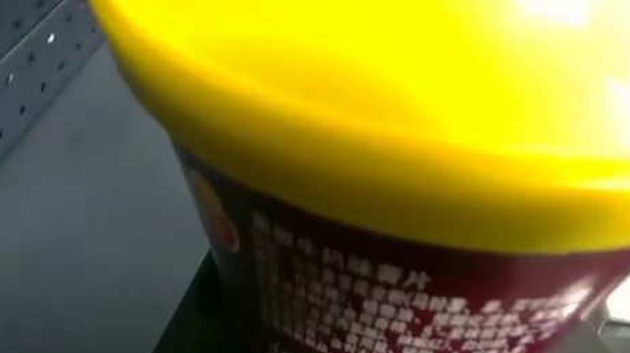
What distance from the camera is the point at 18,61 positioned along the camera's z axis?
31.4cm

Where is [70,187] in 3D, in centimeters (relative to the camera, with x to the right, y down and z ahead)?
(-15.8, 0.8, 29.7)

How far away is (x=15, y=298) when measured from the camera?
0.795 ft

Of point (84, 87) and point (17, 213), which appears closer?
point (17, 213)

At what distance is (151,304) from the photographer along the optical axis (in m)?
0.246

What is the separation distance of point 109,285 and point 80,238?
0.039 meters

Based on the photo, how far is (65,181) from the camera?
299 mm

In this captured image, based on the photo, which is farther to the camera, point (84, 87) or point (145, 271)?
point (84, 87)

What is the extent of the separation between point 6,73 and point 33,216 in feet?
0.326

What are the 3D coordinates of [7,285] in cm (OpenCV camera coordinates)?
(-16.7, 6.0, 24.8)

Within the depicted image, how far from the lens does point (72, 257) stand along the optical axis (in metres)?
0.261

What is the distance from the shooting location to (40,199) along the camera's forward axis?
11.35 inches

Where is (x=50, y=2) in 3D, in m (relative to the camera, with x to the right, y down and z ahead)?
(-0.191, -0.126, 0.338)

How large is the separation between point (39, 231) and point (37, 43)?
14.3 centimetres

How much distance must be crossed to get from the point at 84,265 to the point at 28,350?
0.051 metres

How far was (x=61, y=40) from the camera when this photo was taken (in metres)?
0.355

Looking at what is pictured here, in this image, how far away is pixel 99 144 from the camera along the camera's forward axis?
0.324 metres

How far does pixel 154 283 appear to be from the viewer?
9.98 inches

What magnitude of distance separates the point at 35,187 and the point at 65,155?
3.1 cm

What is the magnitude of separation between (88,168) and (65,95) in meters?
0.086
